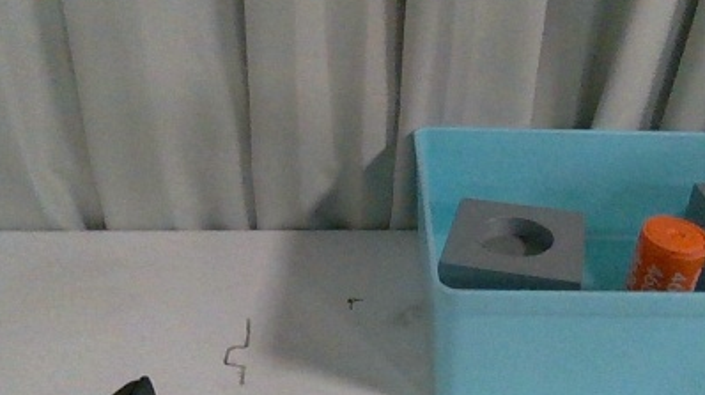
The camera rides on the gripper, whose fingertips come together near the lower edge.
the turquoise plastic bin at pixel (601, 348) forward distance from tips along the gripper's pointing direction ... 25.1cm
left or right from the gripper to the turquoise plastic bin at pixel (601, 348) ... right
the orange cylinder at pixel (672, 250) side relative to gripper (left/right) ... right
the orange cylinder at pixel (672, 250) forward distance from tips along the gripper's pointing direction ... 30.2cm
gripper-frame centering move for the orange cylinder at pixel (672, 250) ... 18.4cm to the right and 15.9cm down
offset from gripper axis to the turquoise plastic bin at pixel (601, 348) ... 13.0cm to the right and 19.5cm down
